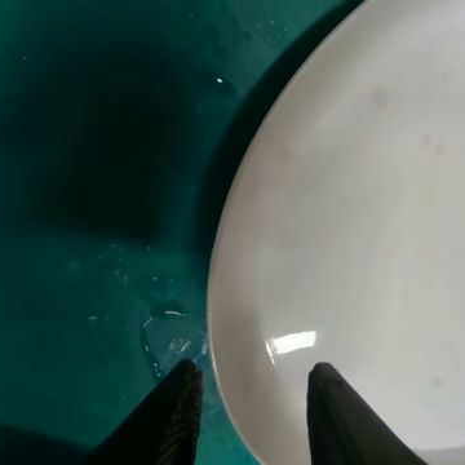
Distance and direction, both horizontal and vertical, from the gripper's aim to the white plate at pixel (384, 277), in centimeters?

4 right, 0 up

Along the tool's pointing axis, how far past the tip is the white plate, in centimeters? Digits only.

4

